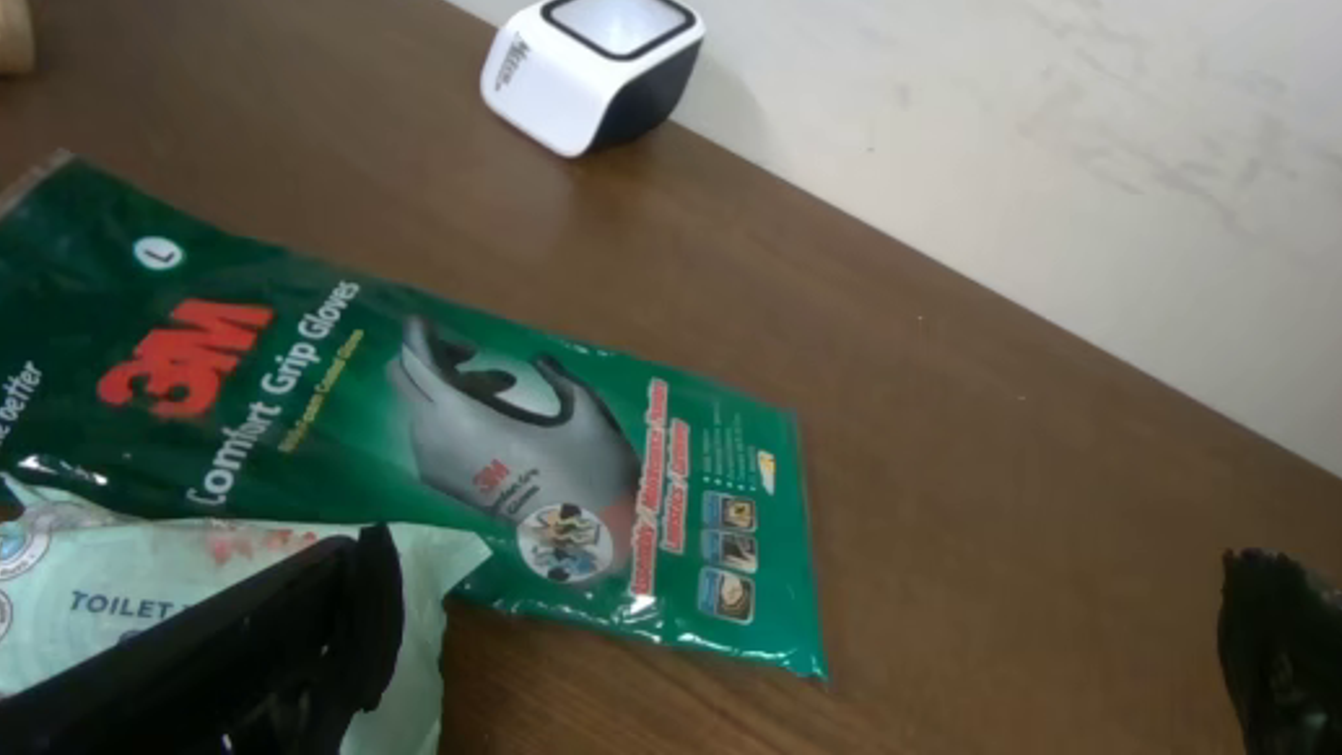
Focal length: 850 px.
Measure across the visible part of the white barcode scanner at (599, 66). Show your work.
Actual size ~ 12.2 cm
Edge pixels: (512, 18), (673, 107)
Size in the image = sqrt((673 - 512)**2 + (107 - 18)**2) = 184 px
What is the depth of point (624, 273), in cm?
44.8
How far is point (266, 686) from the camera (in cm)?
7.7
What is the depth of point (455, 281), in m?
0.387
